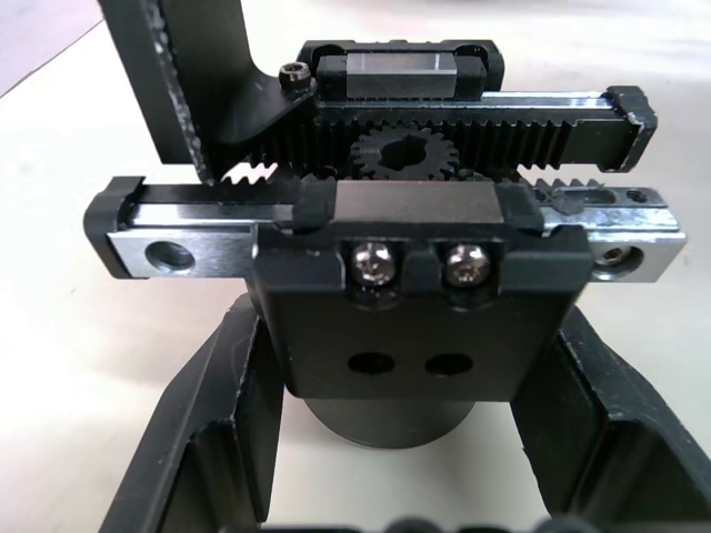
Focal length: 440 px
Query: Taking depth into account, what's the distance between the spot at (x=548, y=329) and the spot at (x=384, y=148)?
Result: 36 millimeters
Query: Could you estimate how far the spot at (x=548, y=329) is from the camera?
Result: 61 millimeters
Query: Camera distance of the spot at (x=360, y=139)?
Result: 72 millimeters
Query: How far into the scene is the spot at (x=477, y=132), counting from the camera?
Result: 76 millimeters
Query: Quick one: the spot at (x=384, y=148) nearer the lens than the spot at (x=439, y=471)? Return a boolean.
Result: true
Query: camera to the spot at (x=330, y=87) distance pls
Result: 74 millimeters
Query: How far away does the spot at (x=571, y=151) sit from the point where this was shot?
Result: 77 millimeters
